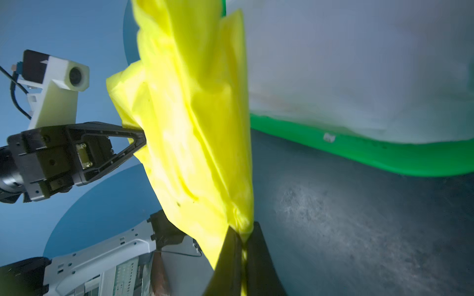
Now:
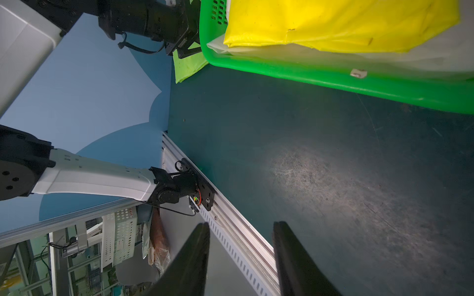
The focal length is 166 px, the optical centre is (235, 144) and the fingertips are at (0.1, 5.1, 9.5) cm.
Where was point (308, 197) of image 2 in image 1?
[307, 234]
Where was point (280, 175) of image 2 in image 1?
[280, 213]
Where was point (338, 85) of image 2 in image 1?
[315, 146]
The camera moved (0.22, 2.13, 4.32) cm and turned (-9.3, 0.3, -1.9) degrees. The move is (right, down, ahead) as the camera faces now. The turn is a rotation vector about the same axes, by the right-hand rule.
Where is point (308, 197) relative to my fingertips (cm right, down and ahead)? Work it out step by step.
Match in image 1: (307, 234)
Lens distortion: small
Corrected for the turn = (307, 234) rotated by (9.3, -0.3, 1.9) degrees = (299, 204)
Parallax in x = 299 - 308 = -9 px, too small to triangulate
Depth by eye: about 26.4 cm
Right of the camera: about 11.6 cm
Down from the camera: about 7.9 cm
Offset = (right, down, depth) - fingertips = (11.6, 7.9, 26.4) - (0.1, 5.1, 9.5) = (11.5, 2.8, 16.9) cm
Is that point where the fingertips would close? no
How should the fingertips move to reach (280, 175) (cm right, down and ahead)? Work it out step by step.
Match in image 1: (280, 213)
Lens distortion: small
Corrected for the turn = (280, 213) rotated by (9.3, -0.3, 1.9) degrees = (275, 184)
Parallax in y = 184 - 175 = 9 px, too small to triangulate
Depth by eye: about 29.9 cm
Right of the camera: about 8.0 cm
Down from the camera: about 5.3 cm
Offset = (right, down, depth) - fingertips = (8.0, 5.3, 29.9) - (0.1, 5.1, 9.5) = (7.9, 0.2, 20.4) cm
Is that point where the fingertips would close? no
